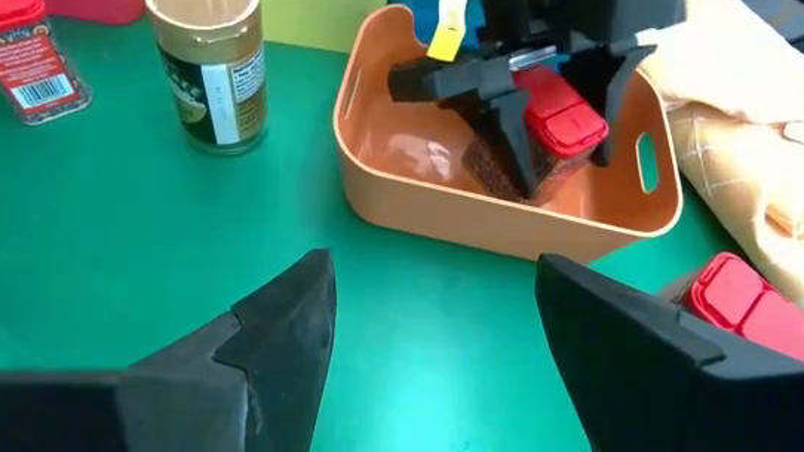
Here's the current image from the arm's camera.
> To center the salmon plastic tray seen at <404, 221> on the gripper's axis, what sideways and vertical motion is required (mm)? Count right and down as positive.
[-6, 70]
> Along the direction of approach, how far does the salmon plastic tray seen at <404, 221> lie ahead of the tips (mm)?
178
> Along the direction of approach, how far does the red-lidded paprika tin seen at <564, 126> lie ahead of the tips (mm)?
182
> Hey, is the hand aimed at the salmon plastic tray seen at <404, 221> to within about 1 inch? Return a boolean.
false
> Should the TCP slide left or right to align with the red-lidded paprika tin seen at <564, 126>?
right
